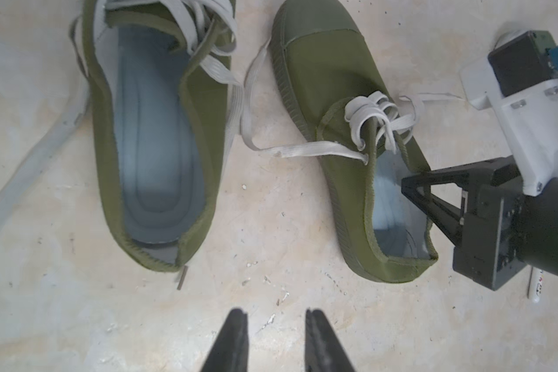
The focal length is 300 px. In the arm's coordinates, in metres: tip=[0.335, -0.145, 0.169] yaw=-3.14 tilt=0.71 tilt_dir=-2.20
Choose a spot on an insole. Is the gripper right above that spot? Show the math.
Insole: at (389, 212)
Going straight down, the gripper lands at: (197, 254)
Offset right in the image: about 0.172 m
Offset up in the image: about 0.016 m
Image right, in the arm's axes = (cos(yaw), sin(yaw)) = (cos(-3.14), sin(-3.14)) = (-1.000, -0.002)
Image up, in the arm's axes = (-sin(yaw), cos(yaw)) = (0.002, -1.000)
Move = offset right * image right + offset up * image up = 0.172 * (-1.000, -0.002) + 0.016 * (0.002, -1.000) = (-0.172, -0.016) m
Target = tip + move = (0.335, -0.145) + (-0.172, -0.016) = (0.163, -0.161) m
Distance to move = sqrt((-0.172)^2 + (-0.016)^2) = 0.173 m
Lined up (within 0.02 m)? 0.173 >= 0.02, so no
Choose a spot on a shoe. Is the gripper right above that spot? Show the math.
Shoe: at (329, 74)
Going straight down, the gripper lands at: (197, 254)
Offset right in the image: about 0.114 m
Offset up in the image: about 0.126 m
Image right, in the arm's axes = (cos(yaw), sin(yaw)) = (cos(-3.14), sin(-3.14)) = (-1.000, -0.002)
Image up, in the arm's axes = (-sin(yaw), cos(yaw)) = (0.002, -1.000)
Move = offset right * image right + offset up * image up = 0.114 * (-1.000, -0.002) + 0.126 * (0.002, -1.000) = (-0.114, -0.126) m
Target = tip + move = (0.335, -0.145) + (-0.114, -0.126) = (0.221, -0.271) m
Distance to move = sqrt((-0.114)^2 + (-0.126)^2) = 0.170 m
Lined up (within 0.02 m)? 0.170 >= 0.02, so no
